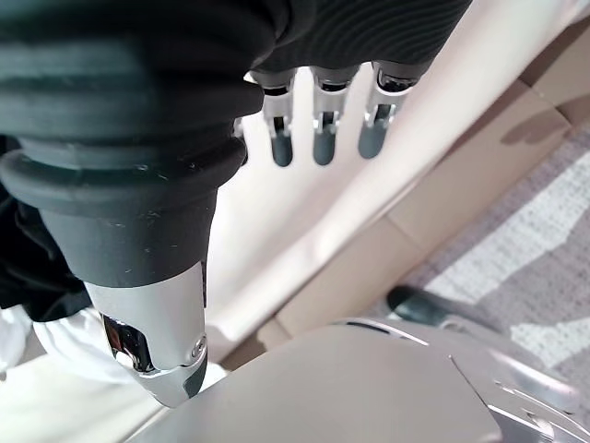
The z-distance from the camera to the spot at column 441, row 151 is 0.351 metres.
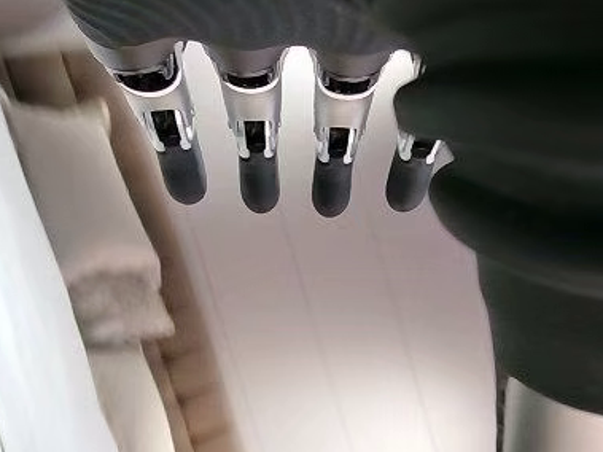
The z-distance from the camera to the spot at column 105, row 18 is 0.106 metres.
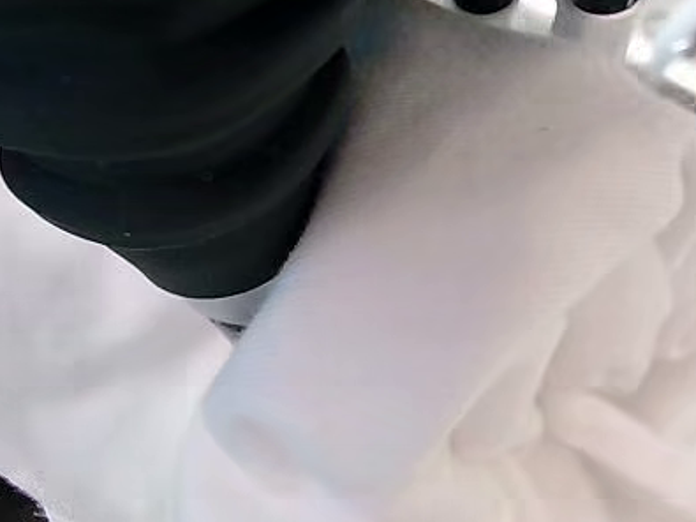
The z-distance from the camera to the spot at column 16, row 108 is 0.068 metres.
